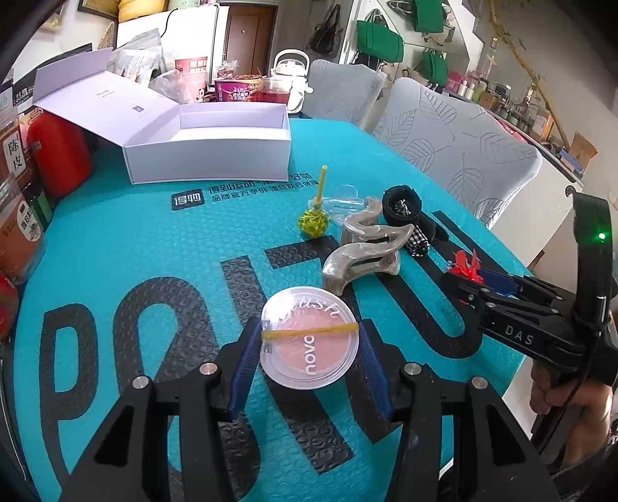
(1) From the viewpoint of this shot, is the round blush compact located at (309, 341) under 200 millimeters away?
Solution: Yes.
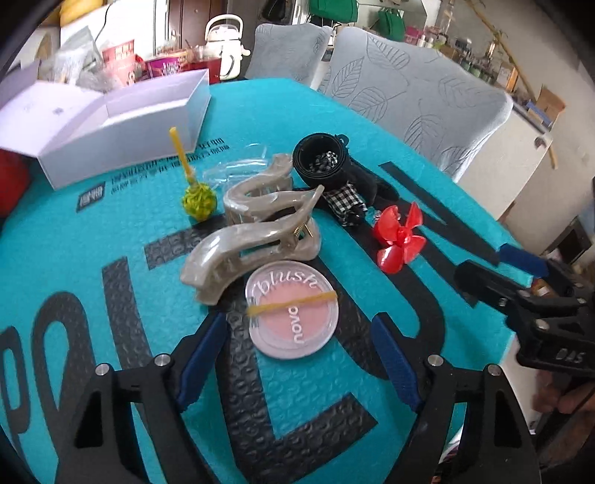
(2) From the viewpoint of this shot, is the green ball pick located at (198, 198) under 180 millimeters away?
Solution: Yes.
